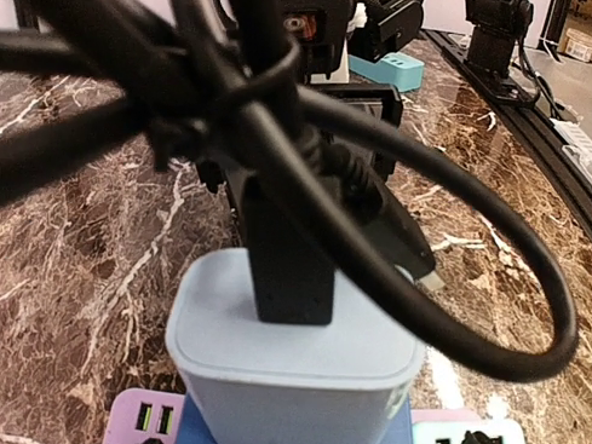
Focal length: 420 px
between the spot at (107, 226) and the spot at (484, 108) which is further from camera
The spot at (484, 108)
How far off is the spot at (99, 414) from whoever took this picture?
~7 inches
Looking at this photo, is the spot at (150, 178) or the spot at (486, 88) farther from where the picture was taken?
The spot at (486, 88)
Find which of the spot at (348, 294) and the spot at (465, 235) lies farther from the camera.
The spot at (465, 235)
Checking: how far is the spot at (150, 178) from the spot at (99, 414)?
~8 inches
How far apart are the spot at (107, 226) and the spot at (465, 235) in real space, point to point?
~10 inches
